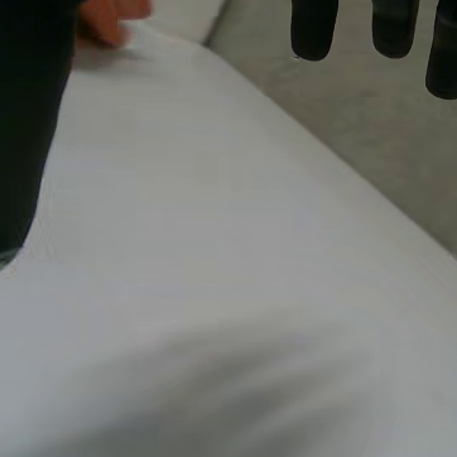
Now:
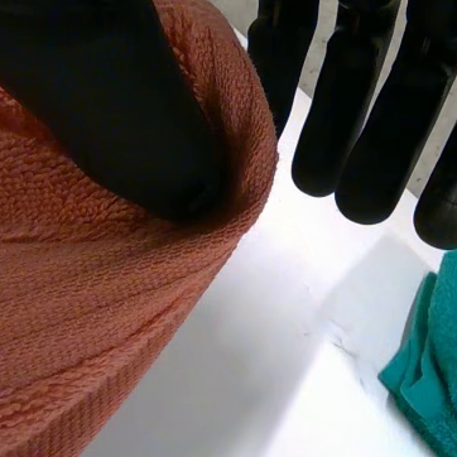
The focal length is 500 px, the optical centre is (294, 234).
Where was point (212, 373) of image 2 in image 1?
out of view
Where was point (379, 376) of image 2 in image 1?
out of view
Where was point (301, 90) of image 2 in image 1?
out of view
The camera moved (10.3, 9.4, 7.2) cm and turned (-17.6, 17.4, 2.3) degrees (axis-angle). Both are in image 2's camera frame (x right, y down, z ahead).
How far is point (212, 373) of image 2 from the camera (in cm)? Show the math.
In image 1: out of view, so can't triangulate
Depth by eye ≈ 20.3 cm
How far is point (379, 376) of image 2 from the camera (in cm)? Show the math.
In image 1: out of view, so can't triangulate
Depth by eye ≈ 27.4 cm
